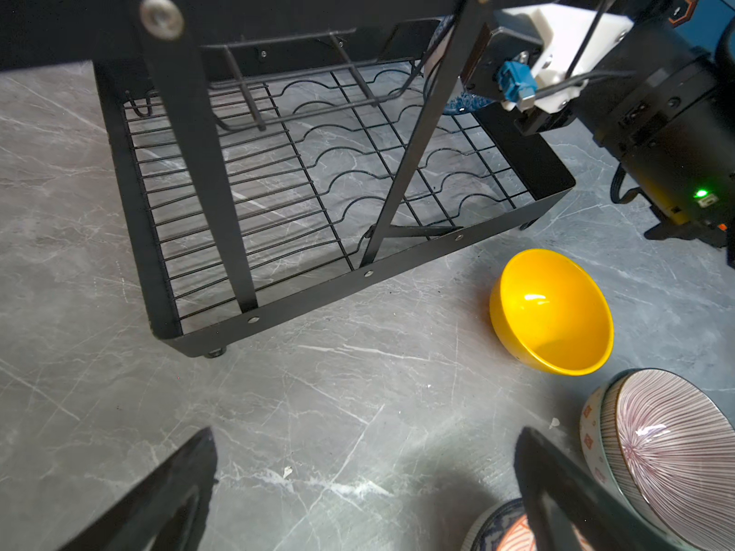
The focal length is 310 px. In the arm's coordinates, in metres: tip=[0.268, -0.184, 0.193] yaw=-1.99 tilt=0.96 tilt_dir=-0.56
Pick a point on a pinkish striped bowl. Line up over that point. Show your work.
Pinkish striped bowl: pixel (680, 465)
Spot straight below the gripper: (322, 444)
Gap right in the picture ≈ 0.305 m
Gap up in the picture ≈ -0.018 m
Picture right, in the arm's axes = (cos(yaw), sin(yaw)) = (cos(-1.99), sin(-1.99)) = (-0.407, -0.913)
Picture up, in the arm's axes = (-sin(yaw), cos(yaw)) = (0.913, -0.407)
Move = gap right × picture right + gap up × picture up = 0.305 × (-0.407, -0.913) + (-0.018) × (0.913, -0.407) = (-0.141, -0.271) m
Goal = tip + move = (0.268, -0.184) + (-0.141, -0.271) = (0.127, -0.455) m
Length of the move = √((-0.141)² + (-0.271)²) = 0.305 m
Lined up to begin with (within 0.02 m)? 0.305 ≥ 0.02, so no
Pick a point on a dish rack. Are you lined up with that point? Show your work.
Dish rack: pixel (245, 262)
Spot straight below the gripper: (322, 444)
Gap right in the picture ≈ -0.055 m
Gap up in the picture ≈ 0.083 m
Picture right, in the arm's axes = (cos(yaw), sin(yaw)) = (cos(-1.99), sin(-1.99)) = (-0.407, -0.913)
Picture up, in the arm's axes = (-sin(yaw), cos(yaw)) = (0.913, -0.407)
Move = gap right × picture right + gap up × picture up = -0.055 × (-0.407, -0.913) + 0.083 × (0.913, -0.407) = (0.098, 0.016) m
Goal = tip + move = (0.268, -0.184) + (0.098, 0.016) = (0.366, -0.168) m
Length of the move = √(0.098² + 0.016²) = 0.099 m
Lined up (within 0.02 m)? 0.099 ≥ 0.02, so no
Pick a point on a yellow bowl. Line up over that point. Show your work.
Yellow bowl: pixel (549, 306)
Spot straight below the gripper: (322, 444)
Gap right in the picture ≈ 0.229 m
Gap up in the picture ≈ 0.117 m
Picture right, in the arm's axes = (cos(yaw), sin(yaw)) = (cos(-1.99), sin(-1.99)) = (-0.407, -0.913)
Picture up, in the arm's axes = (-sin(yaw), cos(yaw)) = (0.913, -0.407)
Move = gap right × picture right + gap up × picture up = 0.229 × (-0.407, -0.913) + 0.117 × (0.913, -0.407) = (0.014, -0.257) m
Goal = tip + move = (0.268, -0.184) + (0.014, -0.257) = (0.282, -0.441) m
Length of the move = √(0.014² + (-0.257)²) = 0.257 m
Lined up to begin with (within 0.02 m)? 0.257 ≥ 0.02, so no
